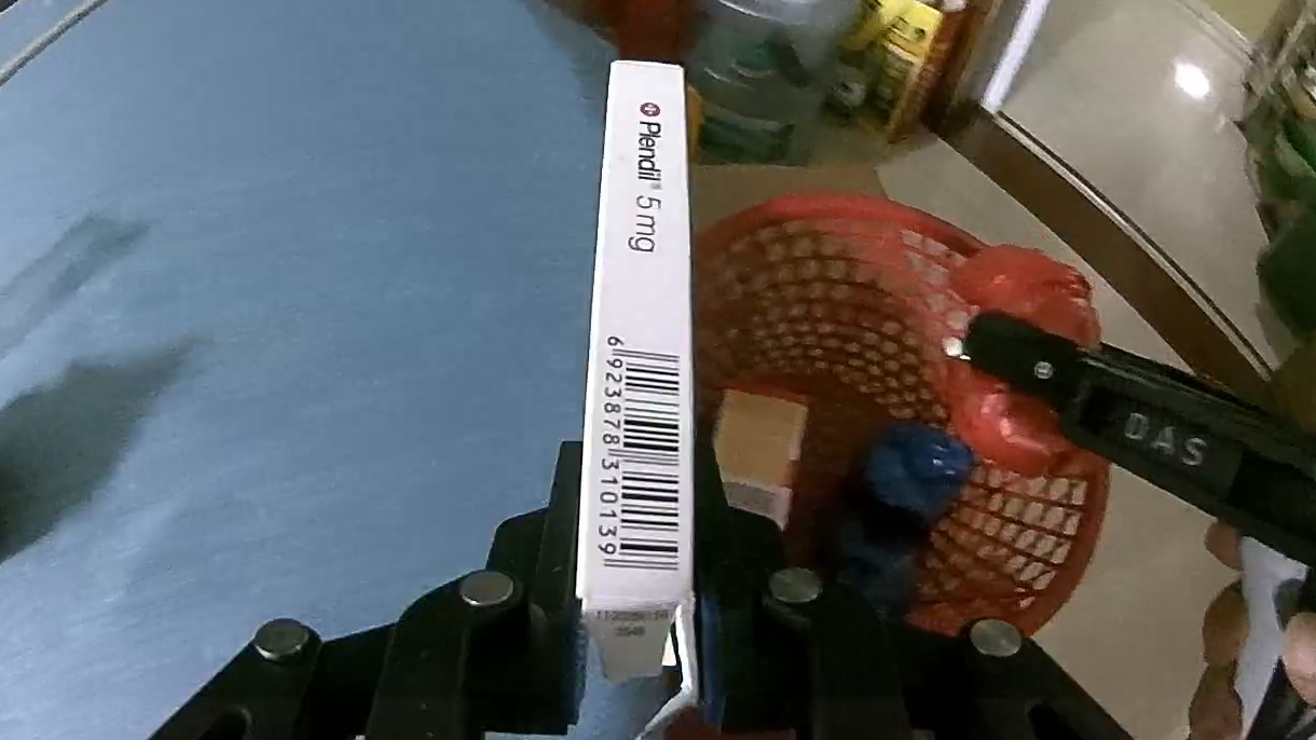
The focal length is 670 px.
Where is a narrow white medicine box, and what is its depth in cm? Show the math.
Position in the image: (642, 328)
Endpoints: (587, 370), (693, 372)
Span in the image = sqrt((693 - 587)^2 + (372 - 370)^2) = 106 px
Physical span: about 1.5 cm
Depth = focal length * physical span / span in the image = 670 * 1.5 / 106 = 9.5 cm
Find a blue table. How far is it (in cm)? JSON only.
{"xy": [284, 242], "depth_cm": 24.8}
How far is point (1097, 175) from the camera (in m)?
1.262
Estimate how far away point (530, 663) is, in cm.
6.8
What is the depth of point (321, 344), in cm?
22.0
